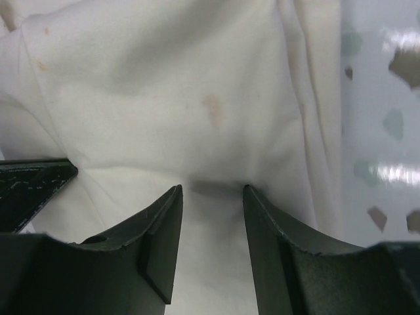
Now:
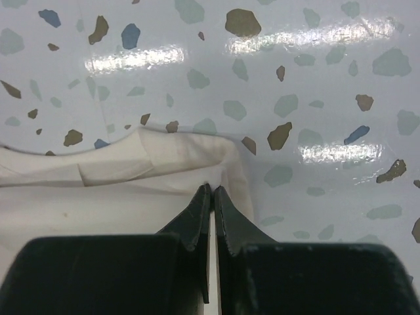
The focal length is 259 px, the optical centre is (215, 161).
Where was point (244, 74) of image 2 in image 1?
[398, 131]
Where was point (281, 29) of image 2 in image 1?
out of view
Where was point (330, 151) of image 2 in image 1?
out of view
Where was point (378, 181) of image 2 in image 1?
out of view
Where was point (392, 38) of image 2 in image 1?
out of view
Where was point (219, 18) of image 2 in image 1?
[383, 52]
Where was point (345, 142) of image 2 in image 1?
out of view
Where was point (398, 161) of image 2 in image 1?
out of view
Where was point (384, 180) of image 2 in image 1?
out of view
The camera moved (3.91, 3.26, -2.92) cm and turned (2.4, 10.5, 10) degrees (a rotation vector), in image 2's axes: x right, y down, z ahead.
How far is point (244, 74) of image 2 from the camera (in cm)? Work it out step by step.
Same point in image 1: (398, 131)
Lens distortion: small
Corrected for the turn = (398, 131) rotated by (-2.4, -10.5, -10) degrees = (328, 120)
Parallax in x = 328 - 244 = 84 px
Pixels from centre = 328 - 215 = 113 px
Depth = (focal length * move right - pixels from centre * move ahead) / parallax = (259 * 3.91 - 113 * (-2.92)) / 84 = (1012.69 - (-329.96)) / 84 = 1342.65 / 84 = 16.0 cm
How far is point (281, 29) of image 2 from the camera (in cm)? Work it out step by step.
Same point in image 1: out of view, so can't triangulate
Depth by eye ~ 14.6 cm
